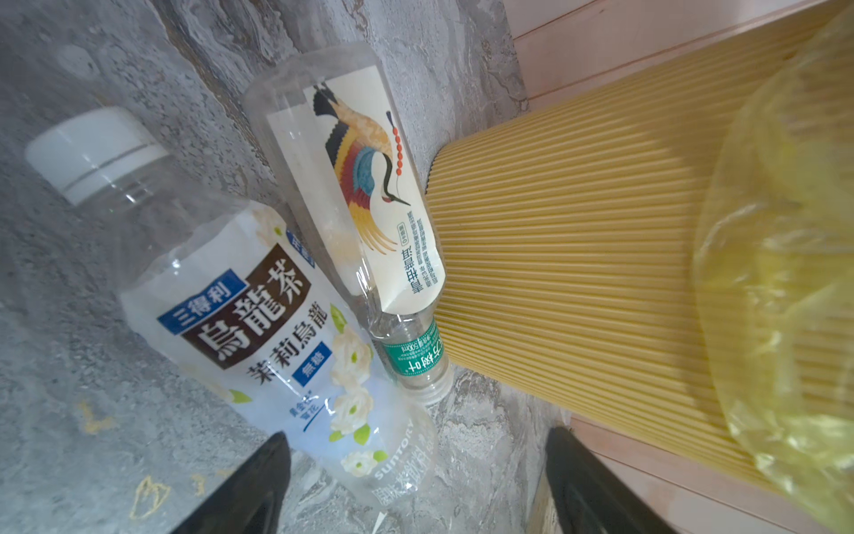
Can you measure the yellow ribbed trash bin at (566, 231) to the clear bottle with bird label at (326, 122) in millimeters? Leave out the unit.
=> 138
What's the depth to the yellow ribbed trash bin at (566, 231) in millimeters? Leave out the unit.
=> 173
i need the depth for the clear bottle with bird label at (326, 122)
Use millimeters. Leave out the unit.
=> 124
